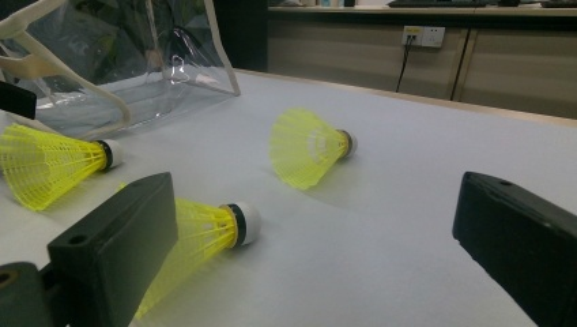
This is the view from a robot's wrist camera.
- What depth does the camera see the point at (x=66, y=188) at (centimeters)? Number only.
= 23.1
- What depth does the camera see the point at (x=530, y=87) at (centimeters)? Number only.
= 116.6
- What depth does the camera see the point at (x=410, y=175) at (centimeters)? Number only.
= 25.5
